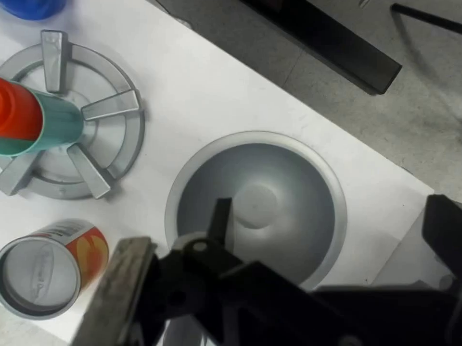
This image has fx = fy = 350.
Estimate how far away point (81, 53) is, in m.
0.309
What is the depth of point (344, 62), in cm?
81.9
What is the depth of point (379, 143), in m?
0.899
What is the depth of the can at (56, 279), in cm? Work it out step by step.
True span ≈ 6.3 cm
Edge pixels: (33, 232), (70, 307)
Span in the image = sqrt((70 - 33)^2 + (307 - 232)^2) = 84 px
Distance = focal length * true span / span in the image = 350 * 6.3 / 84 = 26.2 cm
